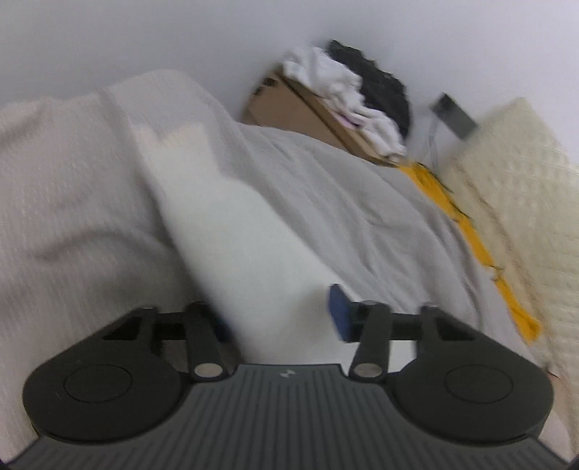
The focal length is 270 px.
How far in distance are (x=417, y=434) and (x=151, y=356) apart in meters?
0.066

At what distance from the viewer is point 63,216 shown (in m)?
0.106

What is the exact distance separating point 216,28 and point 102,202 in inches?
23.63

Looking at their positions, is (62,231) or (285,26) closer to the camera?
(62,231)

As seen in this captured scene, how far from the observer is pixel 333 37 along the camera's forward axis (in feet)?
2.174

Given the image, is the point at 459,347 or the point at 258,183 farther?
the point at 258,183

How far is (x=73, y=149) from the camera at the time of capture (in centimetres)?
13.0

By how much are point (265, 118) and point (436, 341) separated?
75.7 cm

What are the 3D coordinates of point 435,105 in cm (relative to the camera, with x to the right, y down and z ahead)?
(50.2, -42.1, 77.8)

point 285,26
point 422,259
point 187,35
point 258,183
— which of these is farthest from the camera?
point 285,26

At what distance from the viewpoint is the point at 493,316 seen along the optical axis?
350 millimetres

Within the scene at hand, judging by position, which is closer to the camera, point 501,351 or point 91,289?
point 501,351

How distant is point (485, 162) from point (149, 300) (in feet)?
2.767

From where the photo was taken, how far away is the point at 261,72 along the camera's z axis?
684mm

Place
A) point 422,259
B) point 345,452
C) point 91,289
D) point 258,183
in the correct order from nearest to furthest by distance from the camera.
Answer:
point 345,452 < point 91,289 < point 258,183 < point 422,259

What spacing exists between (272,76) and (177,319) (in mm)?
754

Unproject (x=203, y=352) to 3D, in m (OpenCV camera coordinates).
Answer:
(-0.024, 0.034, 0.067)

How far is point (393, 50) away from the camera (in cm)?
79.9

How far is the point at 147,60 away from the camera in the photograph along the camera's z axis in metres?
0.480

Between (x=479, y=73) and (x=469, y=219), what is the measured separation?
52.4 cm

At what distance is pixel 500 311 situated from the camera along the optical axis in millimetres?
362

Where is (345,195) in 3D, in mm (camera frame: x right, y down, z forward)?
(70, -40, 333)

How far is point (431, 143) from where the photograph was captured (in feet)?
2.599
